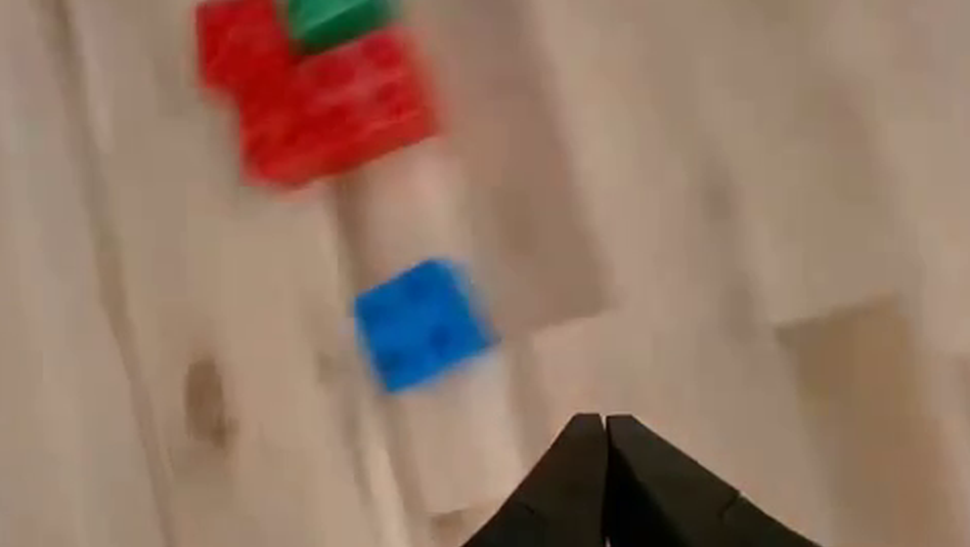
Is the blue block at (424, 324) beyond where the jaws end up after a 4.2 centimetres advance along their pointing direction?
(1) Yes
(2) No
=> 1
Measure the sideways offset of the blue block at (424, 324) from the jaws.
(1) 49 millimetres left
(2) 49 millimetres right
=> 1
